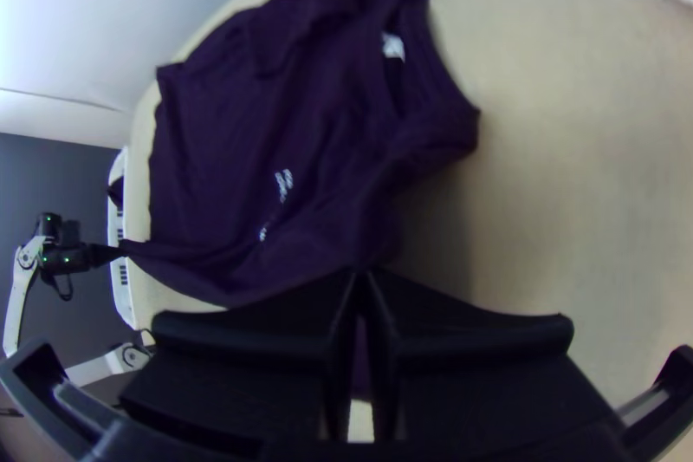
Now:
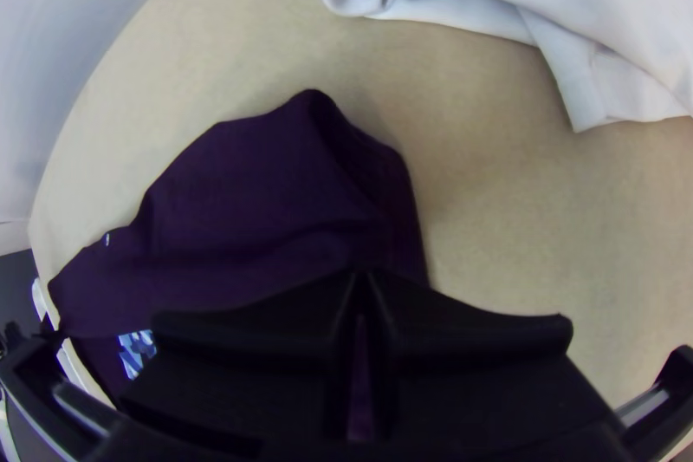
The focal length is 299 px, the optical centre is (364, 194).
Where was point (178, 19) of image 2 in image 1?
out of view
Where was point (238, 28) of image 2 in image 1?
out of view
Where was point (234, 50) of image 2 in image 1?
out of view
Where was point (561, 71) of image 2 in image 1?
out of view
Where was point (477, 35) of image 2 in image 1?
out of view
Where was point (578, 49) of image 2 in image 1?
out of view
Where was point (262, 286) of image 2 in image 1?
[353, 43]
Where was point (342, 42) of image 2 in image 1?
out of view
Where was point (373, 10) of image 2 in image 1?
out of view
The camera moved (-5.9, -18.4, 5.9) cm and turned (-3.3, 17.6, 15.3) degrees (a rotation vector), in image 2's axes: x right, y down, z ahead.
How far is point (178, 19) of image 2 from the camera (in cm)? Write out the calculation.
Same point in image 1: out of view, so can't triangulate
Depth by eye: about 17.1 cm
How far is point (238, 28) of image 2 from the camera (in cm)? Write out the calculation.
Same point in image 1: out of view, so can't triangulate
Depth by eye: about 15.8 cm
